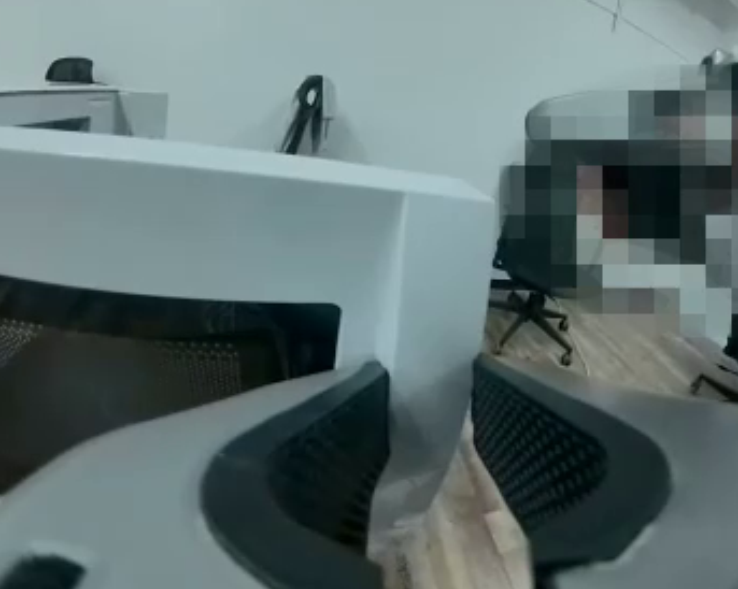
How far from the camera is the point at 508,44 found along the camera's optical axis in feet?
4.707

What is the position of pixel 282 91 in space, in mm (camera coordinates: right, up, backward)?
(-513, 1093, -1558)

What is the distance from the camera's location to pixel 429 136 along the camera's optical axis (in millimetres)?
1725

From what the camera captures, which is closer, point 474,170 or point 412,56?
point 412,56

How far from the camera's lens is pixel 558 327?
6.359ft

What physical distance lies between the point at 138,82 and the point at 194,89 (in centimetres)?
37.7

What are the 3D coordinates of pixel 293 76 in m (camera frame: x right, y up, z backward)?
(-0.453, 1.168, -1.517)

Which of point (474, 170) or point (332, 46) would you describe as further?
point (474, 170)

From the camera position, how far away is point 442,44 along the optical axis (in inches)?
56.75

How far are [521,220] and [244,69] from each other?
185.4 cm

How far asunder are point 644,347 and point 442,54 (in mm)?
2339

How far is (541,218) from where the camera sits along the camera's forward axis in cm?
176.3

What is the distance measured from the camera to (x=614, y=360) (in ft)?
5.610

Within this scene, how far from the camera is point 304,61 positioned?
1475 mm

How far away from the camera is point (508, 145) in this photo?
1770mm

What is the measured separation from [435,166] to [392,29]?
0.855 metres

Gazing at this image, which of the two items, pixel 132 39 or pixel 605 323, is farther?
pixel 605 323

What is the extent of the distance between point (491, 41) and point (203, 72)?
1.703 meters

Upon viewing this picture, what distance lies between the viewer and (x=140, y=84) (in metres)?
1.475

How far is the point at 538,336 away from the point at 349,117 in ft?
5.620

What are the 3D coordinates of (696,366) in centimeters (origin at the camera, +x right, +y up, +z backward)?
(214.1, -64.0, -161.2)
